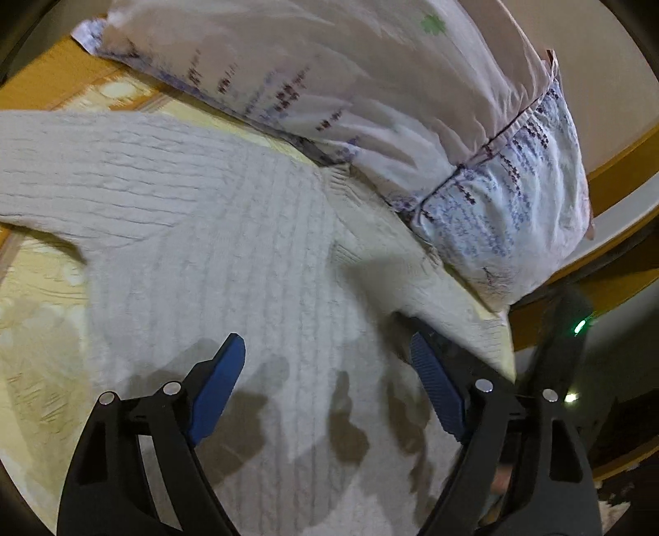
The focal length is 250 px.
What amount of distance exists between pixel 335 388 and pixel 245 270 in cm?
10.3

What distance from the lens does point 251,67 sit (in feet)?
0.56

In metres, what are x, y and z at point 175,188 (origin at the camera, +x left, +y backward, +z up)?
(0.105, -0.146, 0.055)

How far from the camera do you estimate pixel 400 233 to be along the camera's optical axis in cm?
32.5

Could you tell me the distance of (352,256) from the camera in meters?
0.24

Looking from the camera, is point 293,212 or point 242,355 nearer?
point 242,355

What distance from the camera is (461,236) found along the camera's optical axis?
33.3 cm

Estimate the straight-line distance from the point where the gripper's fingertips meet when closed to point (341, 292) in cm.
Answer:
8.1

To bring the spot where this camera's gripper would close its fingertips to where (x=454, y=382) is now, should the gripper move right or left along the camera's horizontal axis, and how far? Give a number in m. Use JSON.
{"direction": "right", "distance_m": 0.042}

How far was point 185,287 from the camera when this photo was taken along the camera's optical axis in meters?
0.13

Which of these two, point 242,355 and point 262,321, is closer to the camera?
point 242,355

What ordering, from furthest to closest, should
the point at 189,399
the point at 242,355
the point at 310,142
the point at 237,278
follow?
the point at 310,142 → the point at 237,278 → the point at 242,355 → the point at 189,399

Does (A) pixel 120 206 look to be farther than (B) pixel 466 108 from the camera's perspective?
No

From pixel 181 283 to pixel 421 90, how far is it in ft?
0.88

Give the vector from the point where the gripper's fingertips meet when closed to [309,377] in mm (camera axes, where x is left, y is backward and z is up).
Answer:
(13, -28, -38)

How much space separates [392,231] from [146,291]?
27.6cm

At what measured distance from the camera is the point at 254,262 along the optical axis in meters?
0.17

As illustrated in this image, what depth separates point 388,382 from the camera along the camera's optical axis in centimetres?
20.3

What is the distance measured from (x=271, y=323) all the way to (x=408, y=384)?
0.490 feet

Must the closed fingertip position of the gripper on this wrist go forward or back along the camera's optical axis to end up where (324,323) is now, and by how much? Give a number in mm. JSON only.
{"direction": "forward", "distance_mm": 56}

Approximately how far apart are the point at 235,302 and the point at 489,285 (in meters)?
0.44

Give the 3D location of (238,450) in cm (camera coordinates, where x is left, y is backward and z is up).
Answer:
(5.0, -10.8, -10.2)

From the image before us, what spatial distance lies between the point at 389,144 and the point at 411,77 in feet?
0.27

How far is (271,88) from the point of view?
0.19 m

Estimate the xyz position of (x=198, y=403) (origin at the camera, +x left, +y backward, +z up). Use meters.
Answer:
(0.041, -0.064, -0.042)

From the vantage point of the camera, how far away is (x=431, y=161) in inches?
10.65

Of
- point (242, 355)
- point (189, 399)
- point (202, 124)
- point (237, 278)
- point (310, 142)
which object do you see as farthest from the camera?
point (310, 142)
